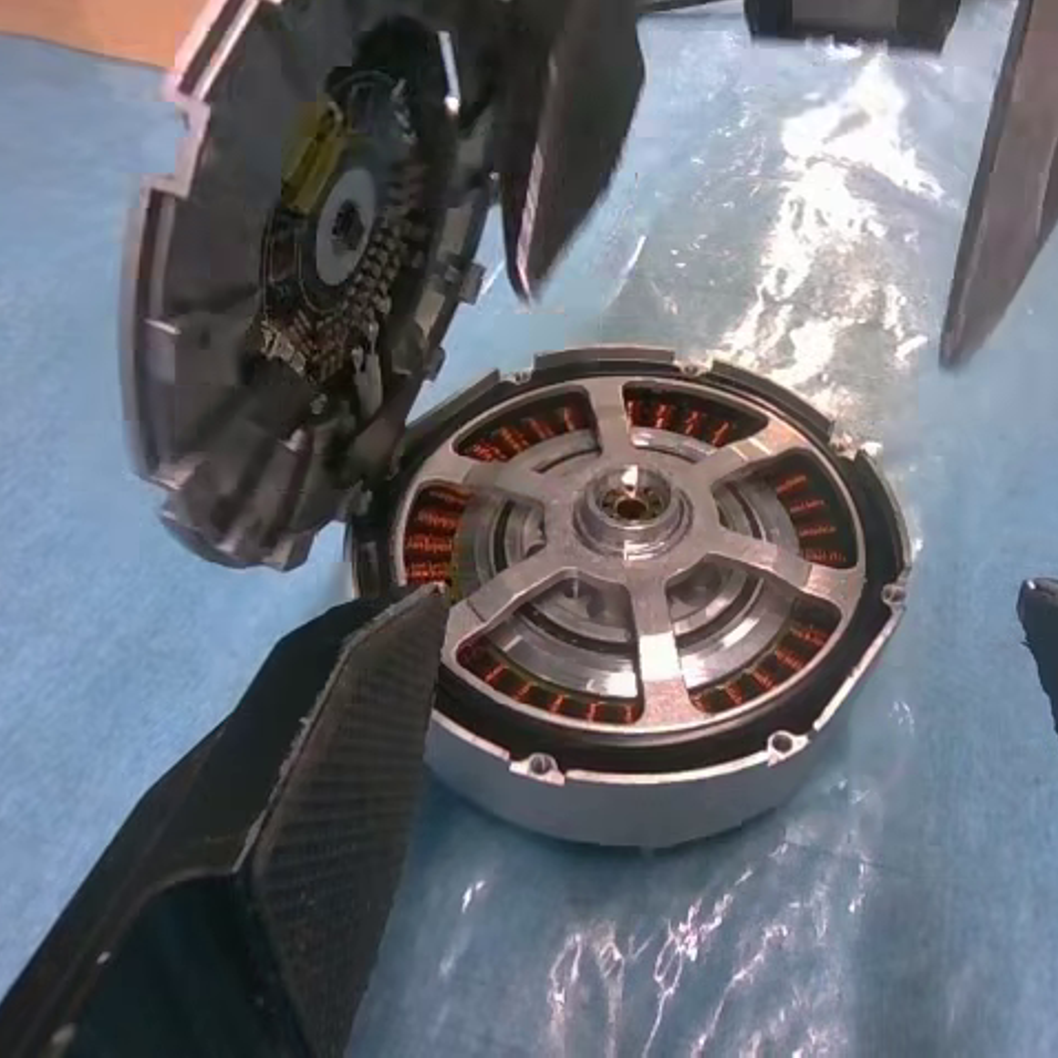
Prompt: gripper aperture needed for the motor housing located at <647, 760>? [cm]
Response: 7.5 cm

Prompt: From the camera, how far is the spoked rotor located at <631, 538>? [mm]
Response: 140 mm

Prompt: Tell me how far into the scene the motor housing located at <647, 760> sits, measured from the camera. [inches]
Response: 4.8 in

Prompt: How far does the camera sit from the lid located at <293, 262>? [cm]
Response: 10.5 cm

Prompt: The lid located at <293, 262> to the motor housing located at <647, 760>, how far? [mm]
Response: 79 mm

